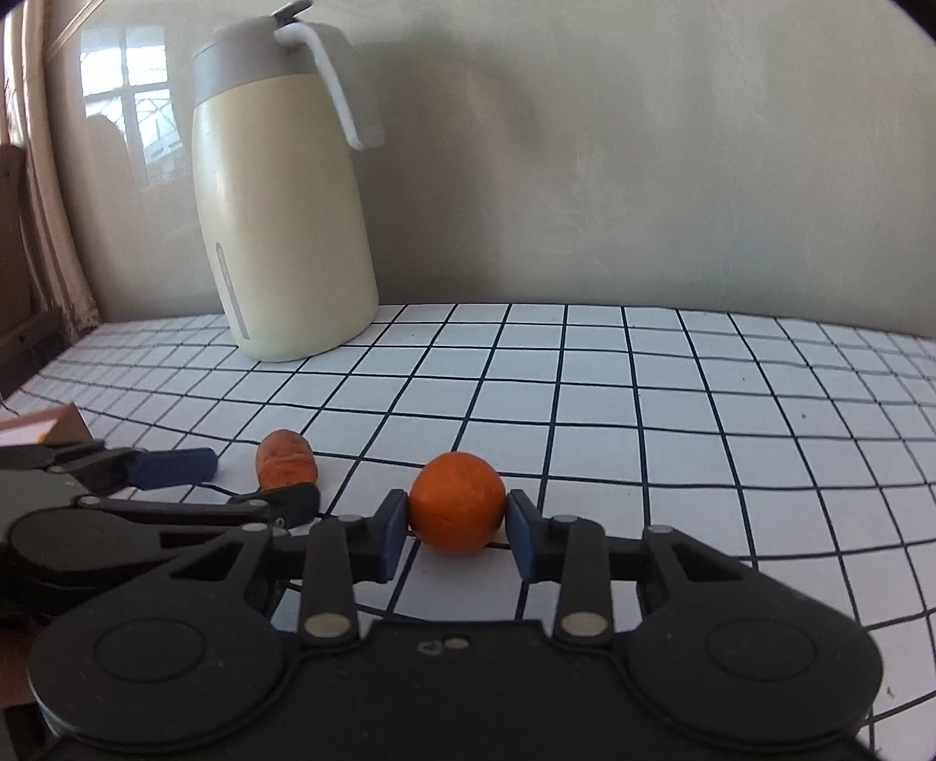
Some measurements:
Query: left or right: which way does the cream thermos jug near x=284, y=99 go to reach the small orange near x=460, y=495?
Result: Right
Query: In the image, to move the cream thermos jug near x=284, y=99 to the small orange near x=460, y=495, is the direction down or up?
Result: Down
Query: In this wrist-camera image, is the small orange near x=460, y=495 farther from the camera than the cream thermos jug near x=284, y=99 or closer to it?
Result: Closer
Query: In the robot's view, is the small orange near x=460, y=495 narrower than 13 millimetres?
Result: No
